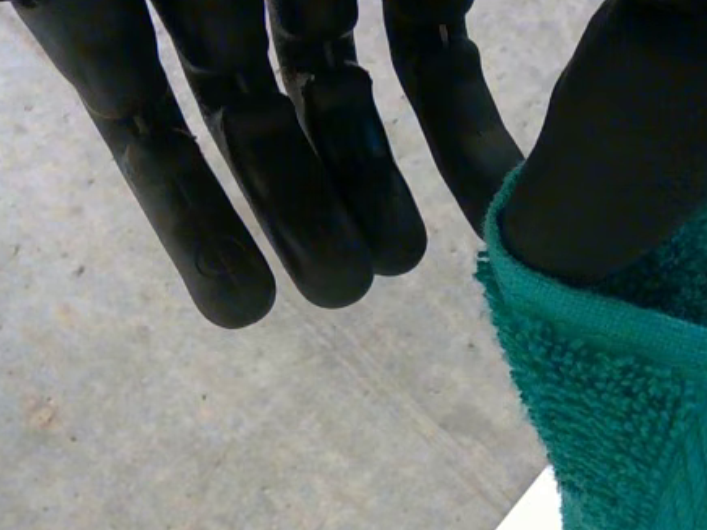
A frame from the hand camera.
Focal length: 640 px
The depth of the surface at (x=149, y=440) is 62.0 cm.
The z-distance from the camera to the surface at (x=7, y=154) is 65.2 cm.
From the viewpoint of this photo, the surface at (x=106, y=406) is 62.0 cm away.
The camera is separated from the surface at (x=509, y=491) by 67.0 cm.
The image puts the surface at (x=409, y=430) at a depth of 66.5 cm.
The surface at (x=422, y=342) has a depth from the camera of 68.7 cm.
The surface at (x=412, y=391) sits 67.4 cm from the camera.
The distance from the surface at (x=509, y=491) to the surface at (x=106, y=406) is 42.5 cm.
